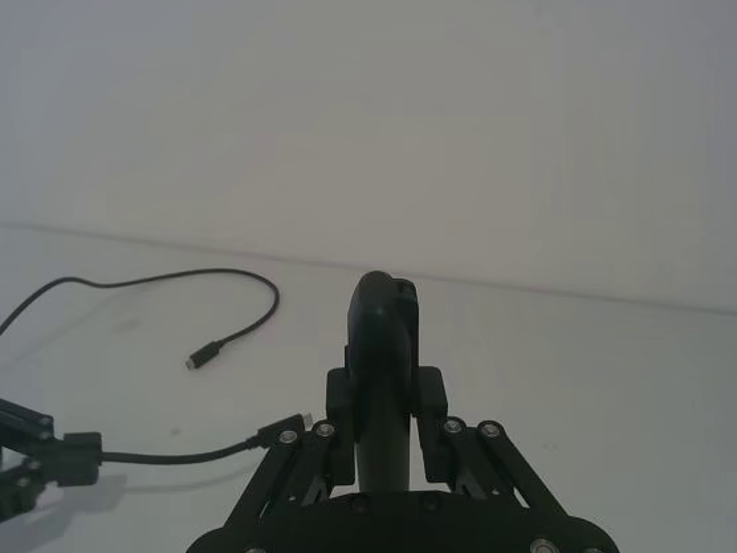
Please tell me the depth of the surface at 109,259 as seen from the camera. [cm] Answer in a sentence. From the viewpoint of this photo, the surface at 109,259 is 65.0 centimeters away.
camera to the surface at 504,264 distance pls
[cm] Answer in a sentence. The surface at 504,264 lies at roughly 61.2 centimeters from the camera.
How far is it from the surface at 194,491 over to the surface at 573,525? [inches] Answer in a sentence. Measured in 3D, the distance from the surface at 194,491 to the surface at 573,525 is 11.6 inches.
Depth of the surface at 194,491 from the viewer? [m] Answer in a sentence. The camera sees the surface at 194,491 at a depth of 0.338 meters.
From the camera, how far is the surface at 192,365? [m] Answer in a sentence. The camera sees the surface at 192,365 at a depth of 0.450 meters.
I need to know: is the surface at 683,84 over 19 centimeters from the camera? yes
